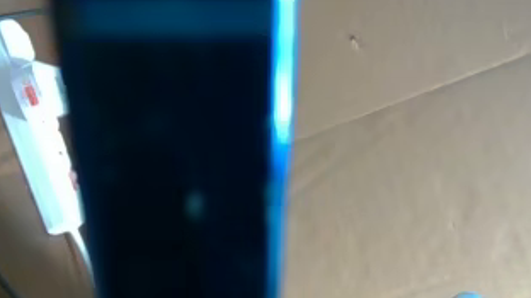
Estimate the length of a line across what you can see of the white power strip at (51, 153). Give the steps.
Actual size: about 19.7 cm
Opposite edges: (3, 20), (78, 227)
Size in the image = sqrt((78 - 3)^2 + (227 - 20)^2) = 220 px
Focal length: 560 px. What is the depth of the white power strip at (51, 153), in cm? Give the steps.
Distance = focal length * actual size / size in the image = 560 * 19.7 / 220 = 50.1 cm
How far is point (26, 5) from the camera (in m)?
0.632
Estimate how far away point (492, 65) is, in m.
0.799
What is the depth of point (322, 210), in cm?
88.7
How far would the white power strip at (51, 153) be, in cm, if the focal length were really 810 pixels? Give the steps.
Distance = focal length * actual size / size in the image = 810 * 19.7 / 220 = 72.5 cm
